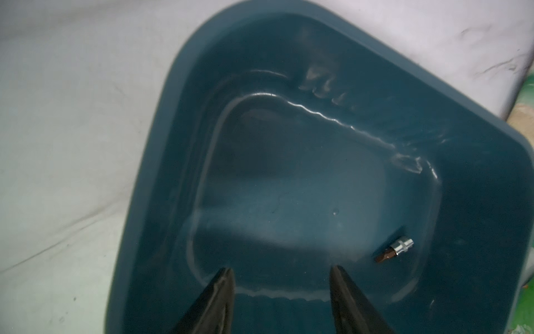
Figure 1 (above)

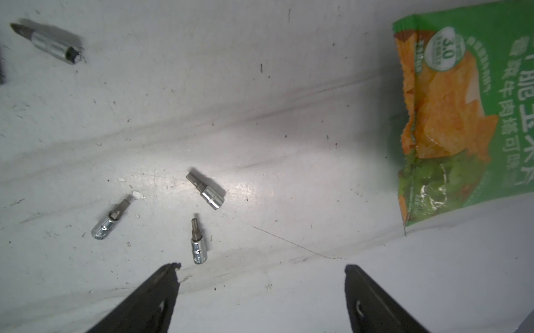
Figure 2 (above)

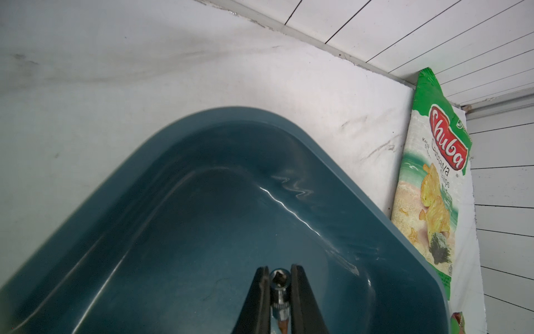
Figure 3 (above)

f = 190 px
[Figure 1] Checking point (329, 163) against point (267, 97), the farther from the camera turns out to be point (329, 163).
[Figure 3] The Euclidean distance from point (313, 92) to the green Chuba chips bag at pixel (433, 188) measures 22 centimeters.
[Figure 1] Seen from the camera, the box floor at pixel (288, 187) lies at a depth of 14 centimeters.
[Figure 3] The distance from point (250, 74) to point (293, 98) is 4 centimeters.
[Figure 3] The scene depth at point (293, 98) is 17 centimeters.
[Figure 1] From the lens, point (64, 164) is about 10 centimeters away.
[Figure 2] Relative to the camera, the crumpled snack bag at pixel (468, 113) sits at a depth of 12 centimeters.
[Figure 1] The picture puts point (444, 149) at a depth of 15 centimeters.
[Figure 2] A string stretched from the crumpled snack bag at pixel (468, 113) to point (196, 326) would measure 29 centimeters.
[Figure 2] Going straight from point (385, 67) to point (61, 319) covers 35 centimeters.
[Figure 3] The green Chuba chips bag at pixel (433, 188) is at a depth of 26 centimeters.
